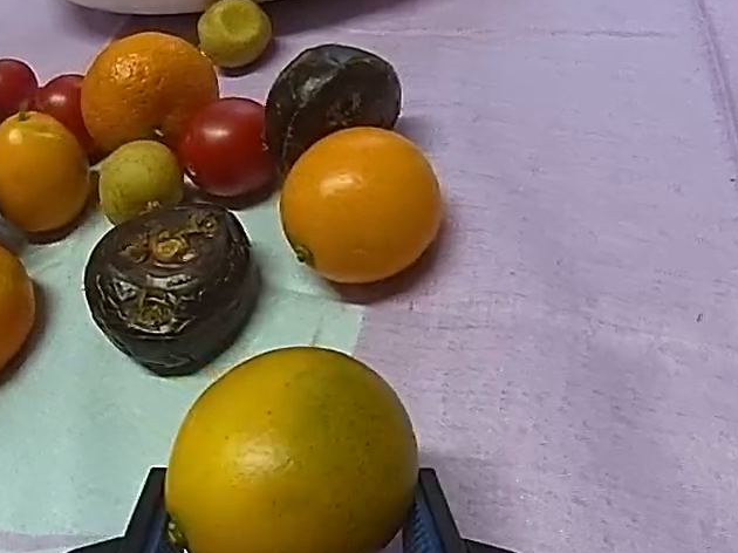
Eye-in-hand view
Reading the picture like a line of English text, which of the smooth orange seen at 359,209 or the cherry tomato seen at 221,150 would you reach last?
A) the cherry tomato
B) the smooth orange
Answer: B
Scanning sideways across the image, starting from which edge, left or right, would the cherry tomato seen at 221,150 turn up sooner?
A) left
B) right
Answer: A
